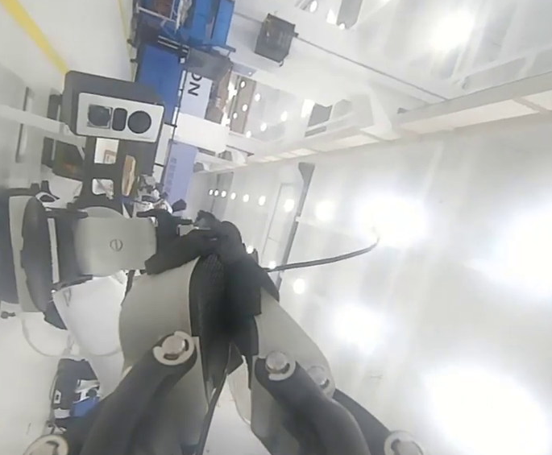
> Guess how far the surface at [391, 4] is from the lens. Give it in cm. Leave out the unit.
650
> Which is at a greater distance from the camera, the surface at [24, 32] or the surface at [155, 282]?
surface at [24, 32]
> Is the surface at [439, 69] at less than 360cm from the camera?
no
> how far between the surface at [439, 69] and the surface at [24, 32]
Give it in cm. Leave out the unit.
575
